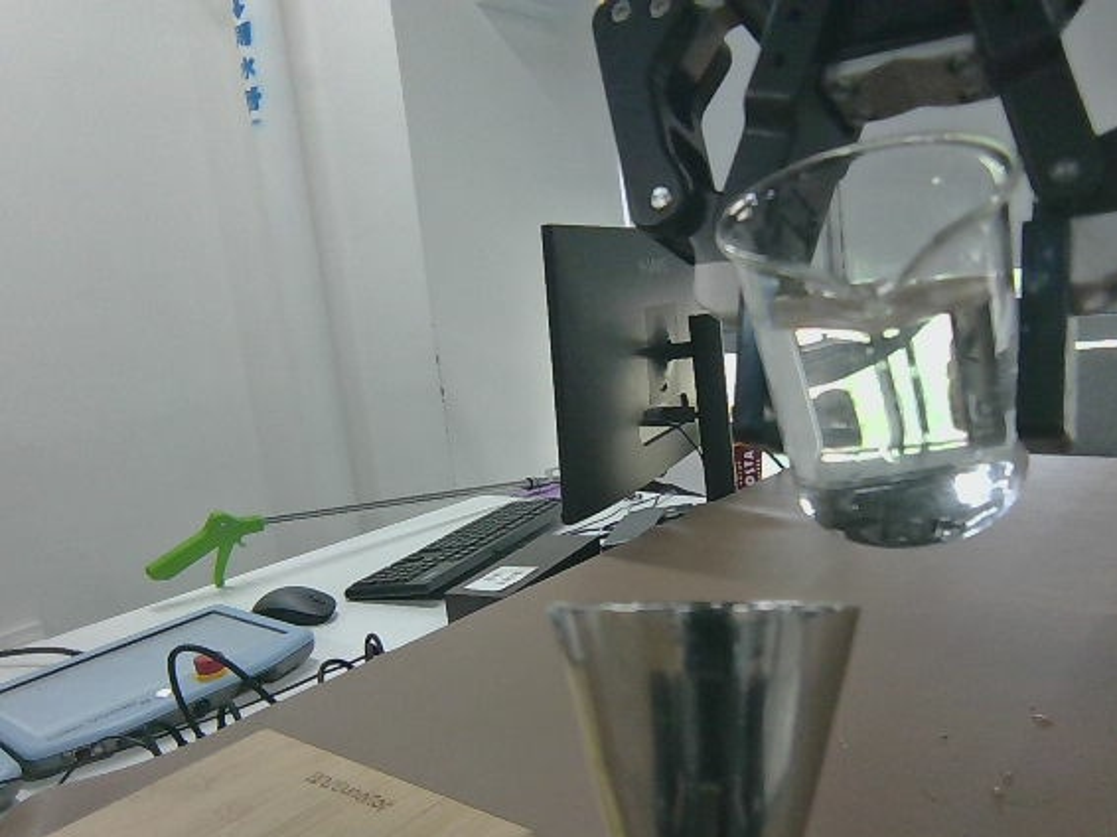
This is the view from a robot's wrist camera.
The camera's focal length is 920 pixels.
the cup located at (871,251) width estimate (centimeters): 4
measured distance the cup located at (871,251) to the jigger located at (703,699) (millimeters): 81
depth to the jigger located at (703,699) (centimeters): 13
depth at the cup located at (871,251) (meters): 0.16
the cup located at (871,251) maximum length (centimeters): 7
